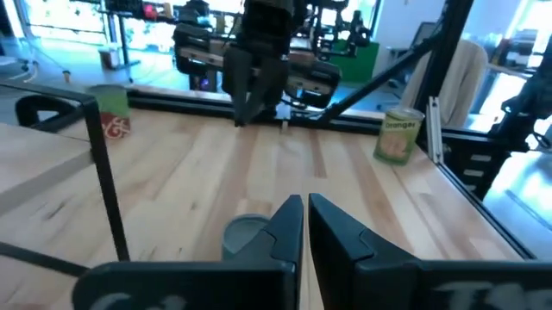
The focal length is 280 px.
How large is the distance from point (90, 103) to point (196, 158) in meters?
0.304

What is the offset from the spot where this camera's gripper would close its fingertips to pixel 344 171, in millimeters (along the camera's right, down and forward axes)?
(105, 6, 379)

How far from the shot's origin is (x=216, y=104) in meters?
0.674

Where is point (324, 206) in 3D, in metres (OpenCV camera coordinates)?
(0.015, 0.016, 0.092)

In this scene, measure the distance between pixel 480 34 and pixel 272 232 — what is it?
446.1cm

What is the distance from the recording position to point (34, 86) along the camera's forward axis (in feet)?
0.582

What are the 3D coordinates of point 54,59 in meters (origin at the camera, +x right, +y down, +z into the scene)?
(-3.020, -1.322, 3.724)

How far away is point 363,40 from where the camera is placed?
6.053 ft

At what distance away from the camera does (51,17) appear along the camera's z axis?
349.1 cm

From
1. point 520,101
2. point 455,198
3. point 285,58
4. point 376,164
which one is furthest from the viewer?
point 520,101

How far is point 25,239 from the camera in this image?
28.7cm

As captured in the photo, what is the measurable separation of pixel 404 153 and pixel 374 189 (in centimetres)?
12.5

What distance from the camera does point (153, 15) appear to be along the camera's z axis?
11.097 feet

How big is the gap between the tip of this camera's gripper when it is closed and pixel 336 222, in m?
0.031

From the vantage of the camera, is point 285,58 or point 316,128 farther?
point 316,128

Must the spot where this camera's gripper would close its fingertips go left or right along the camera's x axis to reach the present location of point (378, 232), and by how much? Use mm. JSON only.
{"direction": "right", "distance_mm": 119}

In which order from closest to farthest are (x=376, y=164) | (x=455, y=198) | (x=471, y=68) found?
(x=455, y=198) < (x=376, y=164) < (x=471, y=68)

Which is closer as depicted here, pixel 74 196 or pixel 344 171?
pixel 74 196

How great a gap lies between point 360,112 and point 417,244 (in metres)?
0.479

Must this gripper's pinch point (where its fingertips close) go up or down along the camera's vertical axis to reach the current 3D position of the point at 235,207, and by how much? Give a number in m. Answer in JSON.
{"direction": "down", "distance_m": 0.048}

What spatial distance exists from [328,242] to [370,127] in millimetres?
619

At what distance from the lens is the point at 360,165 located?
0.515 metres

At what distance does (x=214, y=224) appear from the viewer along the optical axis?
0.340 m

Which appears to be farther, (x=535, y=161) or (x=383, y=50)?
(x=383, y=50)

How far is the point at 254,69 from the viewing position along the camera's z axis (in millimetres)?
301

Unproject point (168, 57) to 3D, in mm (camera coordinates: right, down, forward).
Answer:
(-1560, -1425, 3935)

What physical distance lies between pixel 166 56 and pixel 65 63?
1.257m
